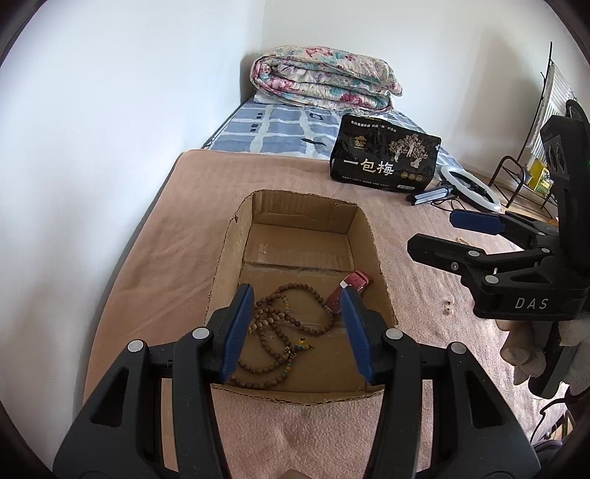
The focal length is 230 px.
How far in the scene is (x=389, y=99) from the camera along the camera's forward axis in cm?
93.1

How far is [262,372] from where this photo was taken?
198 millimetres

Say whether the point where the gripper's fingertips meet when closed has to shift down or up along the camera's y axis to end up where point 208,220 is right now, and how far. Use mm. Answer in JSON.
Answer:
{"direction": "up", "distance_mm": 54}

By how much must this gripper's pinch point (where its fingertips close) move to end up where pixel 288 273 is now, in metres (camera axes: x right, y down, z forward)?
(-0.009, 0.019, 0.163)

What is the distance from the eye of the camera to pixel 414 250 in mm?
134

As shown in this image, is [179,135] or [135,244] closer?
[135,244]

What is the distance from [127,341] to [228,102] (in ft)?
2.795

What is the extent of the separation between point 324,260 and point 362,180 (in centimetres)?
24.4

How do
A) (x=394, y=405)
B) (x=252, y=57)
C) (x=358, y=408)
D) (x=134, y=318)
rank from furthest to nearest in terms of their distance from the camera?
(x=252, y=57), (x=134, y=318), (x=358, y=408), (x=394, y=405)

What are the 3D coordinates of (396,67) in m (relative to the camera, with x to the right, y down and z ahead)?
(0.684, -1.123, 1.136)

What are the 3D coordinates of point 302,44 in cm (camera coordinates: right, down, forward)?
(4.3, -118.3, 107.0)

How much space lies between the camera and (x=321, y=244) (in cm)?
33.7

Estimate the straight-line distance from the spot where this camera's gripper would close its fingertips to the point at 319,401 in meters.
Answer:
0.100

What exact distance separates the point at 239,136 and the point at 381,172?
438 mm

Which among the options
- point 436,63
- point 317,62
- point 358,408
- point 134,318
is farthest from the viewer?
point 436,63

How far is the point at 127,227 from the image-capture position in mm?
299

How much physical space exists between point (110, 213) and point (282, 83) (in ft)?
3.013

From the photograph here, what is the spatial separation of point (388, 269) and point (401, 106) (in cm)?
154.0

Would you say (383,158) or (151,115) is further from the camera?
(383,158)

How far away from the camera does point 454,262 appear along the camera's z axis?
0.348 ft

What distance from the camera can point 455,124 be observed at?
54.15 inches

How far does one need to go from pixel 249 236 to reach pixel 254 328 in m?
0.140

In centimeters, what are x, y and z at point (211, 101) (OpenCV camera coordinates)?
(-26.0, -40.2, 58.7)

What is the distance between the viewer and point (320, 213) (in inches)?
13.45

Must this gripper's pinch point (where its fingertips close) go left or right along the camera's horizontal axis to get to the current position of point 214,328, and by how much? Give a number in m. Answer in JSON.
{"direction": "left", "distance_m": 0.031}

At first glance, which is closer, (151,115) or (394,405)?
(394,405)

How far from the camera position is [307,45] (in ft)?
3.524
